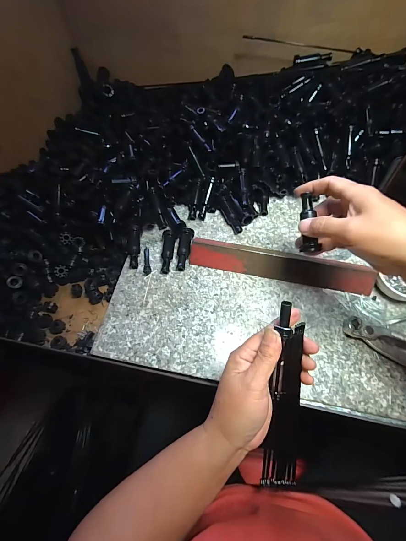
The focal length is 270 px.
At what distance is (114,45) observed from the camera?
579mm

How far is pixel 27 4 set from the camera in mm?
478

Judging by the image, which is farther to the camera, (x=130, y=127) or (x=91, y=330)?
(x=130, y=127)

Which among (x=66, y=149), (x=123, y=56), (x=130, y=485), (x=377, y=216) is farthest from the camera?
(x=123, y=56)

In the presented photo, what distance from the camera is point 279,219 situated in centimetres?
44.4

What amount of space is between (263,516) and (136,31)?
83.7 cm

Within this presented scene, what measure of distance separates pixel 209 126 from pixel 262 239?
8.66 inches

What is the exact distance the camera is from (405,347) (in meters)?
0.339

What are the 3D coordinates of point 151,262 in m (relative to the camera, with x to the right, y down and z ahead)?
(-0.078, -0.011, 0.403)

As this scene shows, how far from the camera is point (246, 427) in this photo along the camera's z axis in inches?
9.14

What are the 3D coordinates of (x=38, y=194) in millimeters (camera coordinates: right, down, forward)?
(-271, -125, 438)

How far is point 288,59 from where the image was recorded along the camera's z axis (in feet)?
1.720

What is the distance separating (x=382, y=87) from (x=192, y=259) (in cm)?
42.3

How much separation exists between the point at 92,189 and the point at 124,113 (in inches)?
10.40

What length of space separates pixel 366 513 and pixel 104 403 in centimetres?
81.5

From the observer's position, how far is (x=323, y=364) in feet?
1.089

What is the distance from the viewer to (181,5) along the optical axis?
511 millimetres

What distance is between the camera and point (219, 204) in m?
0.440

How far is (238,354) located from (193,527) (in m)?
0.163

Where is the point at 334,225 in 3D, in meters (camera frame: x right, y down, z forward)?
(0.124, -0.043, 0.251)

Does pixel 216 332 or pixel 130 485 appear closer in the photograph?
pixel 130 485

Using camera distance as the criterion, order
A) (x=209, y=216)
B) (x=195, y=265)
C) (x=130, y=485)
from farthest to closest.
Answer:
(x=209, y=216), (x=195, y=265), (x=130, y=485)
